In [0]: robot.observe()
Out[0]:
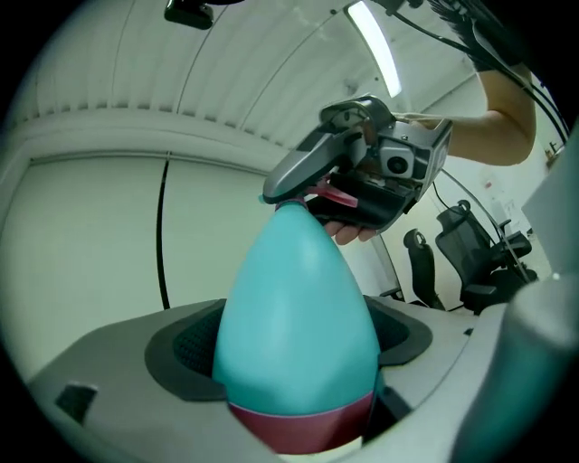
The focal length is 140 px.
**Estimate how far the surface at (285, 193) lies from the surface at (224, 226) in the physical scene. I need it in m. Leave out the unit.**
1.2

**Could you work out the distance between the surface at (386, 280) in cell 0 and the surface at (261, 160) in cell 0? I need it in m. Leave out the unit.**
2.8

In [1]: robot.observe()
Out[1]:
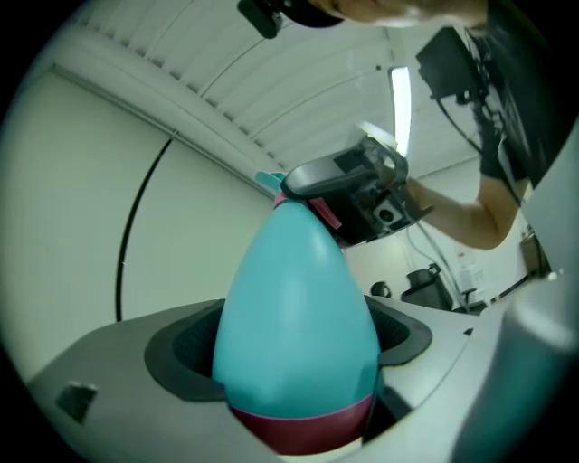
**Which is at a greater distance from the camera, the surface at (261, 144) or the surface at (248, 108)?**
surface at (261, 144)

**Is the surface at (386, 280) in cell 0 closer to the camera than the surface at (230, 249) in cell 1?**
no

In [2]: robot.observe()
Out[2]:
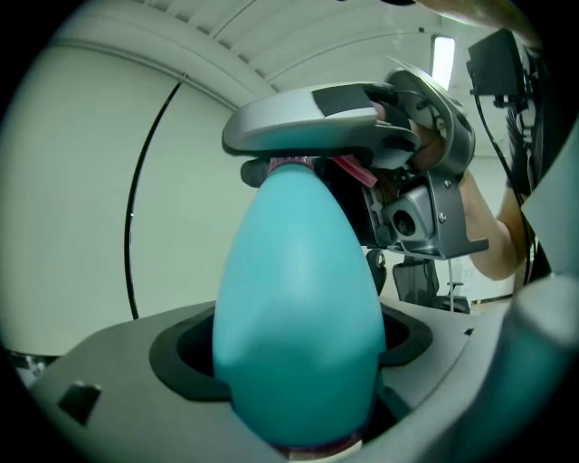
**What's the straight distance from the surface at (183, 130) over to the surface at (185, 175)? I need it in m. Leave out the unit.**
0.4

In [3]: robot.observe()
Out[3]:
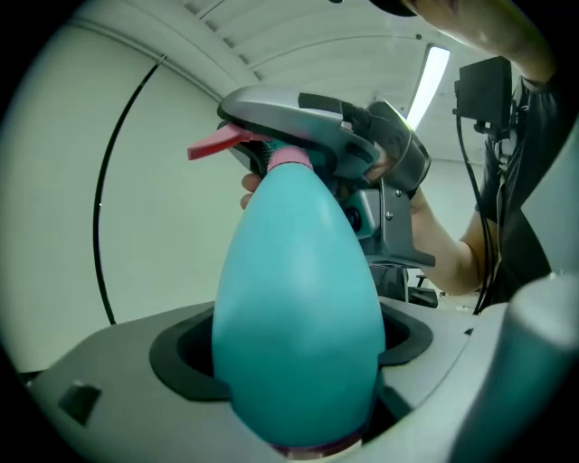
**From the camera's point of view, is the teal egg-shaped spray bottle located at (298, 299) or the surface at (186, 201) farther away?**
surface at (186, 201)

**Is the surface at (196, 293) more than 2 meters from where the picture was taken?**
no

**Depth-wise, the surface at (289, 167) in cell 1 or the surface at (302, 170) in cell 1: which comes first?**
surface at (302, 170) in cell 1

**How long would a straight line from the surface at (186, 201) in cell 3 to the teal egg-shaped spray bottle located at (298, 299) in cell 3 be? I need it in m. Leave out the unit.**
1.2

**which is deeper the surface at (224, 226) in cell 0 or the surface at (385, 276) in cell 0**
surface at (385, 276) in cell 0

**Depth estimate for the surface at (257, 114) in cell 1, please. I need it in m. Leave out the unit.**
1.2

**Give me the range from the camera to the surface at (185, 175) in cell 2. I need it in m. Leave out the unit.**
0.8

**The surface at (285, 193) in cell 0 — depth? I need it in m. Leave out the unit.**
0.1

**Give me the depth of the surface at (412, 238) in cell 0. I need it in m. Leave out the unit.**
1.0

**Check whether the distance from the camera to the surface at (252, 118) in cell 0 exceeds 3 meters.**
no

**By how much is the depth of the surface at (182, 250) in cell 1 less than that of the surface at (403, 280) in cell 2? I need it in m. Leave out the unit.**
0.2

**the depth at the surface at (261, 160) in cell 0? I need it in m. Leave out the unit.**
1.6

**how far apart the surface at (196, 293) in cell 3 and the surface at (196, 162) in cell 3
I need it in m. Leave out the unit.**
1.1

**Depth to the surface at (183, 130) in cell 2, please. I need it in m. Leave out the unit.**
0.7

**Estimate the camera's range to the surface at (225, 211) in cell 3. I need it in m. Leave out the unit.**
1.2

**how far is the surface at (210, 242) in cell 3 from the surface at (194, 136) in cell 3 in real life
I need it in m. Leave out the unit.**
0.9

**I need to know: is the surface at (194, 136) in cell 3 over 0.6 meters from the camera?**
yes

